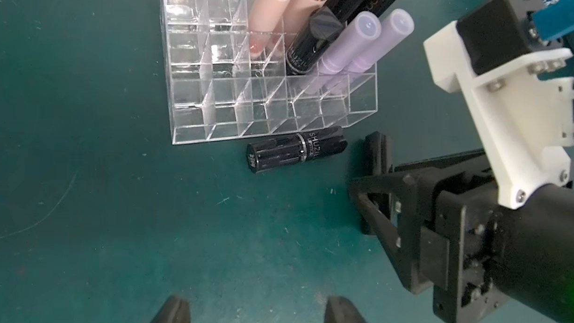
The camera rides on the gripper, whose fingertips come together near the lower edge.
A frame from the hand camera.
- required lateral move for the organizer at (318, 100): right
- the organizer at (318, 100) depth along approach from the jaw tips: 16.6 centimetres
